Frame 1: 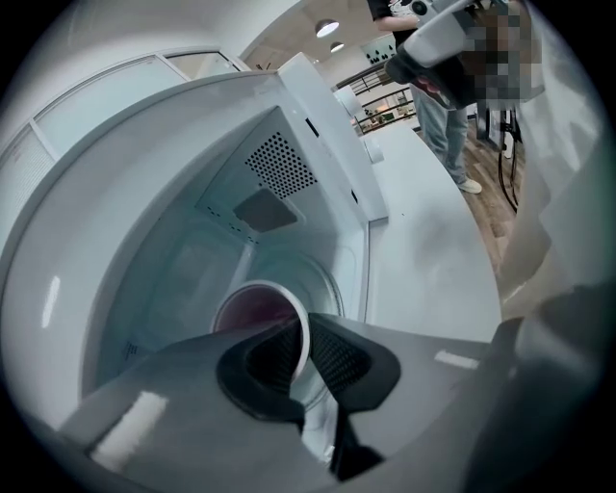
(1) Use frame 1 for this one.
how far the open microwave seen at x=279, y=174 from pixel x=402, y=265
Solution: roughly 20.1 cm
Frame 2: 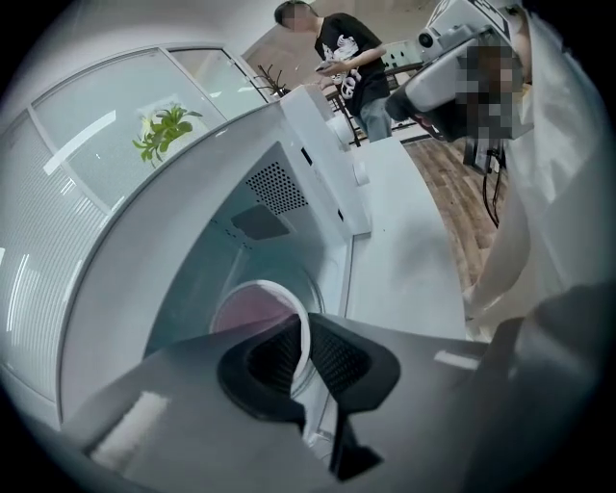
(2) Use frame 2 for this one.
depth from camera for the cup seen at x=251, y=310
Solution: Maybe 11.7 cm.
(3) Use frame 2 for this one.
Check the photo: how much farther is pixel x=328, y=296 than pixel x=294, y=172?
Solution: Something like 5.8 cm.
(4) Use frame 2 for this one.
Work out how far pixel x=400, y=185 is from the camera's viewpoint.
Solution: The depth is 29.6 cm.
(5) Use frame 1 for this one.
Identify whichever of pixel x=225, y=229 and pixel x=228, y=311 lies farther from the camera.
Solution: That would be pixel x=225, y=229.
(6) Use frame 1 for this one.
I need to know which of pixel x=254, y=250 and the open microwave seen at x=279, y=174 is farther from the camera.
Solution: I'd go with pixel x=254, y=250.
